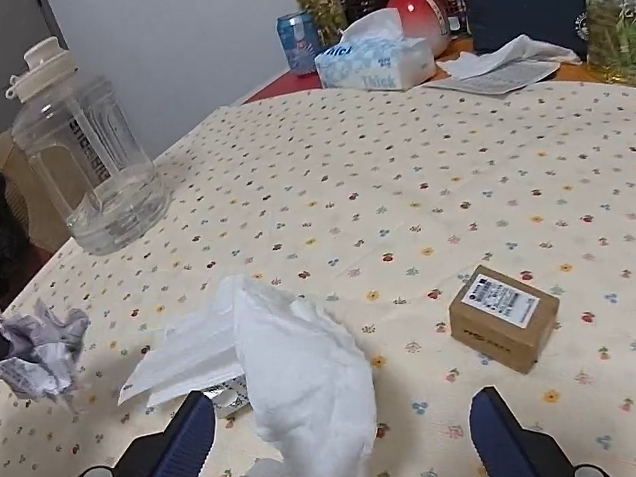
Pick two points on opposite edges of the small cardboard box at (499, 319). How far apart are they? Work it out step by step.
Real size ≈ 3.8 cm
Edges: (483, 353), (519, 281)
Size in the image = √((519 - 483)² + (353 - 281)²) = 80 px
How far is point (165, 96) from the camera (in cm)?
128.5
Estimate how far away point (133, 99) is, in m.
1.354
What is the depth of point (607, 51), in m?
0.378
